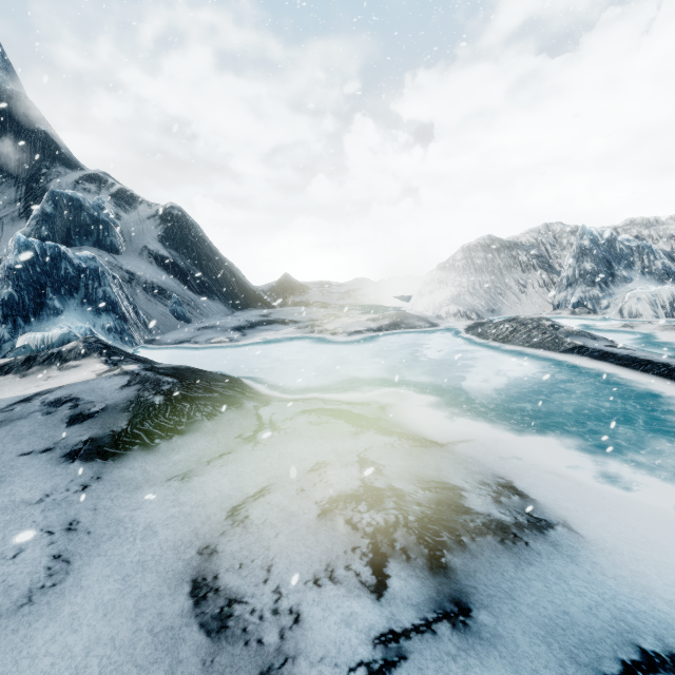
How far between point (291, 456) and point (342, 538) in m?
1.98

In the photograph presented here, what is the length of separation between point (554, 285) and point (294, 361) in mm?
18573

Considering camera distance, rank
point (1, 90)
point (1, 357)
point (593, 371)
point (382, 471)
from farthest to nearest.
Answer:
point (1, 90) → point (1, 357) → point (593, 371) → point (382, 471)

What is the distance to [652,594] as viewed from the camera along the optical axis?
9.30 feet

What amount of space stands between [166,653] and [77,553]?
1.75 meters

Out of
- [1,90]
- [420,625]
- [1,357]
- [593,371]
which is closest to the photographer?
[420,625]

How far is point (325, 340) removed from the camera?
1619 cm

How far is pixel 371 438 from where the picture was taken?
17.5 ft

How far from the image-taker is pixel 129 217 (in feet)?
101

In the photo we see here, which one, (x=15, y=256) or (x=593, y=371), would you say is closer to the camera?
(x=593, y=371)

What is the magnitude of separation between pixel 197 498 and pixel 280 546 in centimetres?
161

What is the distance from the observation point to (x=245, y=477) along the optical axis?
4.59 metres

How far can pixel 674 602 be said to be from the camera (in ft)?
9.05

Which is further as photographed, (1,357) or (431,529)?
(1,357)

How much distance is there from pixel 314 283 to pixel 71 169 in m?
44.8

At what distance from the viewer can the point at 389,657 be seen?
7.09ft

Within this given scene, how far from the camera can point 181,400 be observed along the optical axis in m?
6.84

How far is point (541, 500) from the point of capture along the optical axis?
4062 millimetres

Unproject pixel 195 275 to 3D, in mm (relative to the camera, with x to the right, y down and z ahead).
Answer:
(-11972, -5207, 28484)

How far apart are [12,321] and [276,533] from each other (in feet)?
60.7

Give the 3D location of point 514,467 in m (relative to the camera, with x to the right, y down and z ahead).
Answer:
(2.50, 1.85, 4.79)

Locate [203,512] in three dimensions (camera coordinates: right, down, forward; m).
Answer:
(-1.57, 2.04, 3.95)

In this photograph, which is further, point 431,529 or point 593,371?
point 593,371
